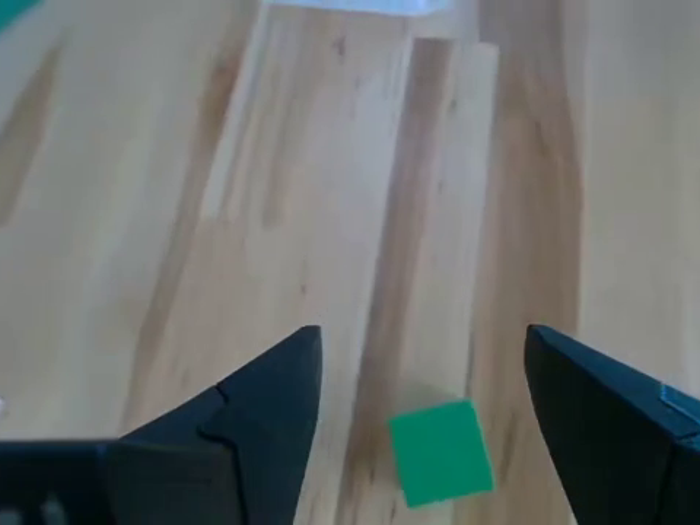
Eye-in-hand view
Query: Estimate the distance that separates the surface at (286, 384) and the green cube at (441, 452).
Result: 10.0 cm
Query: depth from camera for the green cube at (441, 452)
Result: 15.8 cm
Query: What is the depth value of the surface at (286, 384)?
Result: 7.8 cm
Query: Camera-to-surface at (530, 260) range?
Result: 20.3 cm
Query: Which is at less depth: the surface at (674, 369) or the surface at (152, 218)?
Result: the surface at (674, 369)
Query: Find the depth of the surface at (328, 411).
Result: 19.5 cm
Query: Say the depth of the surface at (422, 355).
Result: 19.7 cm
